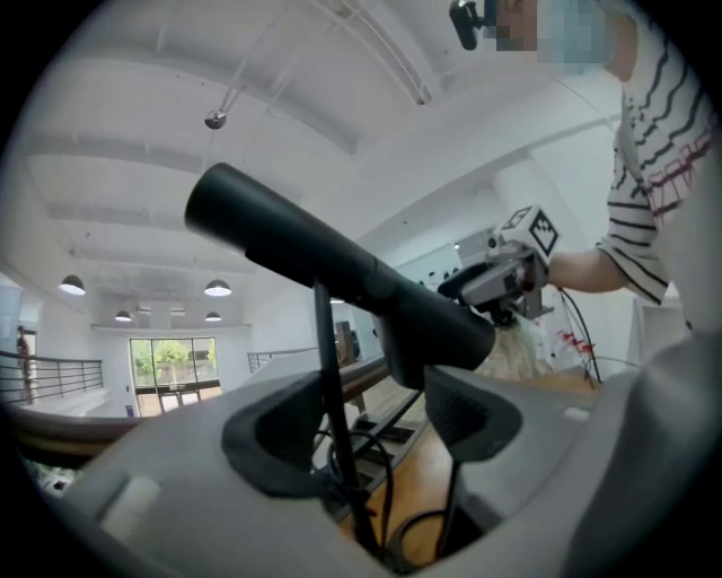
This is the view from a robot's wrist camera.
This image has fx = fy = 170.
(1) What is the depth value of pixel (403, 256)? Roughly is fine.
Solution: 4.0 m
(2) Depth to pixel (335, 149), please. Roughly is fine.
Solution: 2.1 m
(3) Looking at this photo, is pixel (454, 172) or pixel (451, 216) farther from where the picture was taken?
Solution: Pixel (451, 216)
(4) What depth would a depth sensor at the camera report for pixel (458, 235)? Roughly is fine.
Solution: 3.3 m
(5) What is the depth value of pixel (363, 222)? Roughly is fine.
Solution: 2.0 m
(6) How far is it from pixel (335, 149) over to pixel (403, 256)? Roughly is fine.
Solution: 2.7 m
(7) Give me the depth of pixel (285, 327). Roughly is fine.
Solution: 3.8 m
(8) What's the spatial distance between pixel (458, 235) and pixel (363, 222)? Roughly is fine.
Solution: 2.3 m
